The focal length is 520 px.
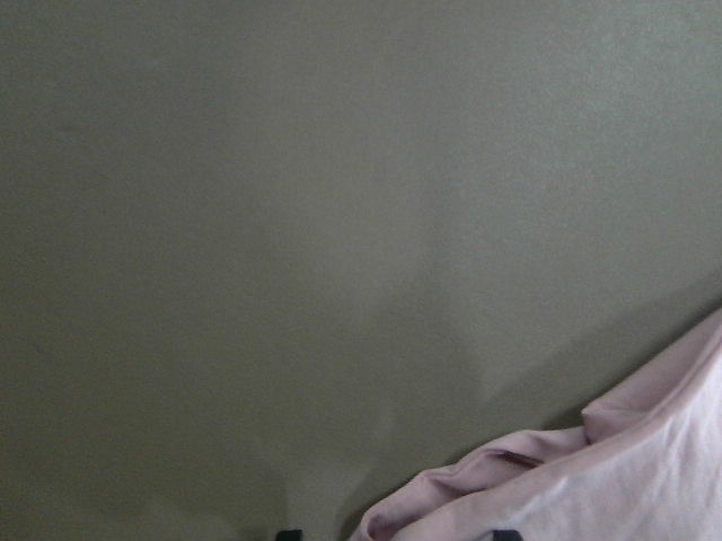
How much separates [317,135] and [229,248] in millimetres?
46

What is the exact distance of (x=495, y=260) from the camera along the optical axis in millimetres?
176

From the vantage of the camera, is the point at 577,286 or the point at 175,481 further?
the point at 577,286

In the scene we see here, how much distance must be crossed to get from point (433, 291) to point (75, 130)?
0.122 meters

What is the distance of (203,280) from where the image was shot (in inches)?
6.37

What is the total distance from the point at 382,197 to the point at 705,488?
0.151m

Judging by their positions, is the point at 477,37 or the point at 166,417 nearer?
the point at 166,417

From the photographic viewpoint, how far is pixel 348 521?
164 millimetres

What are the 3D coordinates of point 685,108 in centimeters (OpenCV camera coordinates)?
(11.7, -6.0, 18.9)

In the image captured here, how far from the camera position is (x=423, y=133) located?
6.87 inches

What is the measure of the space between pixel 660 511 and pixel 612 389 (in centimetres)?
4.4

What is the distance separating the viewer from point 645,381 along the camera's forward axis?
7.16 inches

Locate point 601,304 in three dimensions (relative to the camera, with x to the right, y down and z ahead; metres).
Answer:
(0.083, 0.011, 0.181)

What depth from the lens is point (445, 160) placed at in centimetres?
17.5

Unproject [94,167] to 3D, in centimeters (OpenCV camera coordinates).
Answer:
(-8.1, -3.2, 15.9)

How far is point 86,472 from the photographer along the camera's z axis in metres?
0.154

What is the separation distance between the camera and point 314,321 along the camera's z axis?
0.166 m

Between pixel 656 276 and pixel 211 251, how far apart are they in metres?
0.152

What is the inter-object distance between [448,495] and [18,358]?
0.137 metres

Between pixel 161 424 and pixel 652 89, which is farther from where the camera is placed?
pixel 652 89

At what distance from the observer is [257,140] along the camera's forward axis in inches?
6.56
